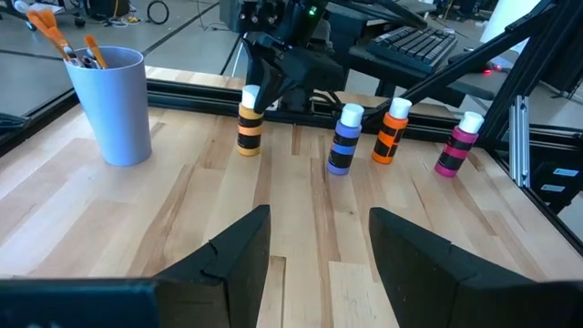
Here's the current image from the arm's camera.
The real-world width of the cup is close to 2.7 inches.
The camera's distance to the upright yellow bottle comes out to 15.7 inches.
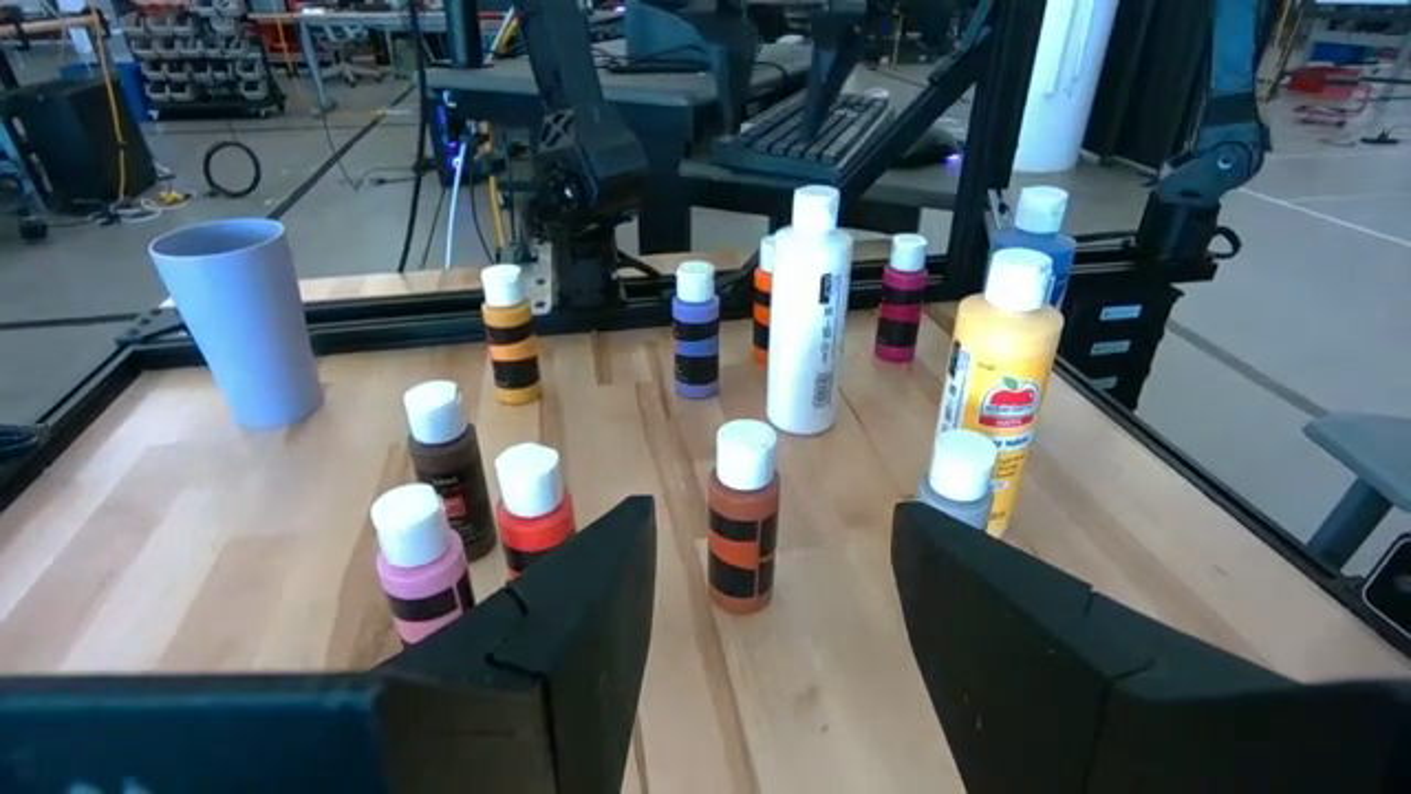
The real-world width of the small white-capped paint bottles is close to 1.2 inches.
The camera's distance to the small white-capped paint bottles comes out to 12.7 inches.
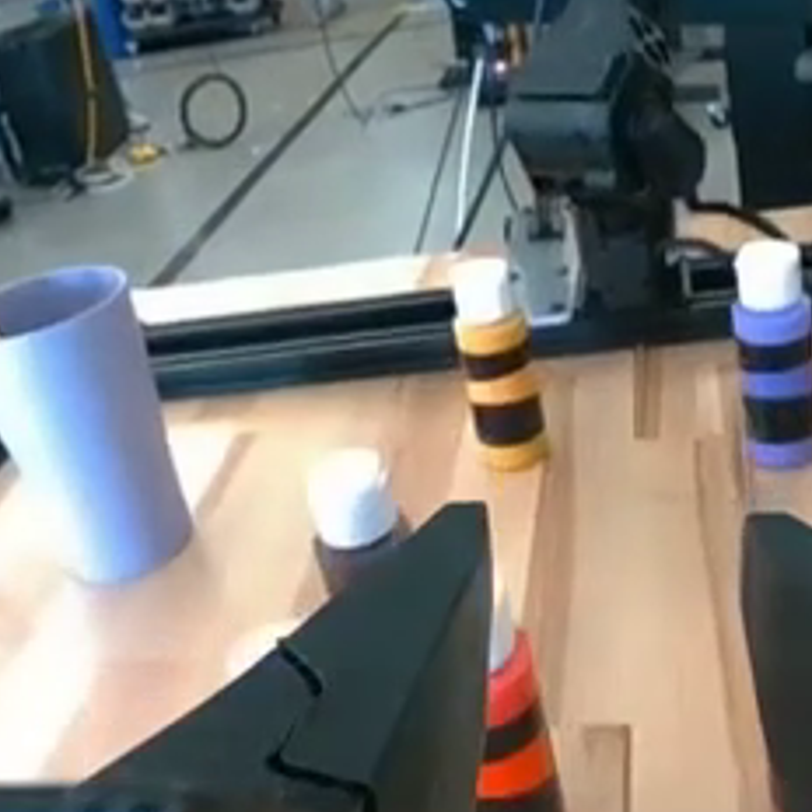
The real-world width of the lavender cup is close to 2.6 inches.
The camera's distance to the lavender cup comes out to 18.9 inches.
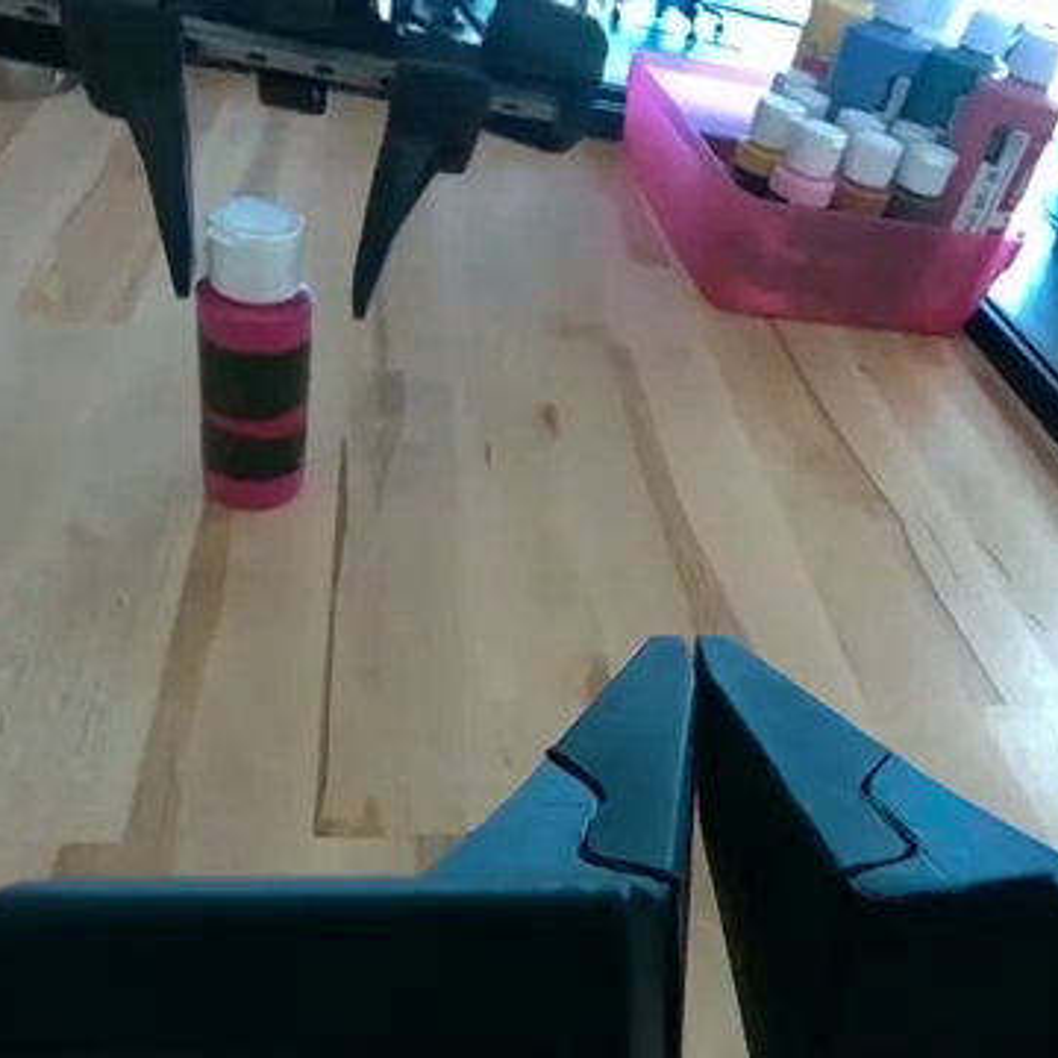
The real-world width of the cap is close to 1.0 inches.
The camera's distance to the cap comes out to 10.5 inches.
